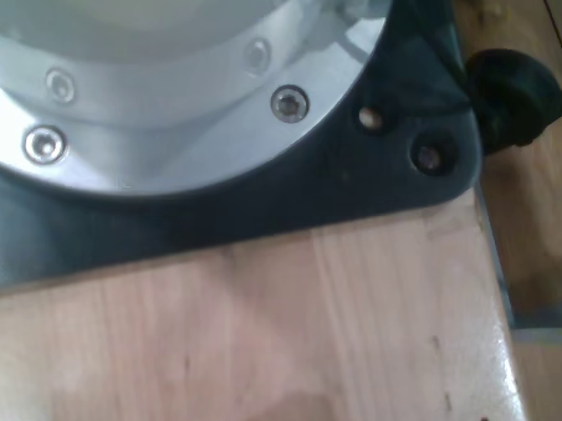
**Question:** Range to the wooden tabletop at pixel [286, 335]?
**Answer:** 18.1 centimeters

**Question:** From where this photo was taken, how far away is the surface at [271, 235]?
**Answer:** 17.2 centimeters

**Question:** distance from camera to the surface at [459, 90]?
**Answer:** 19.1 centimeters

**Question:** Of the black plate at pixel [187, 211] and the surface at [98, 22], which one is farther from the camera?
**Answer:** the black plate at pixel [187, 211]

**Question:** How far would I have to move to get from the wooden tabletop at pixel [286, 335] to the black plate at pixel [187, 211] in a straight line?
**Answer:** 4.2 centimeters

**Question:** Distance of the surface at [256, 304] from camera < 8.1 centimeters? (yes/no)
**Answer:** no

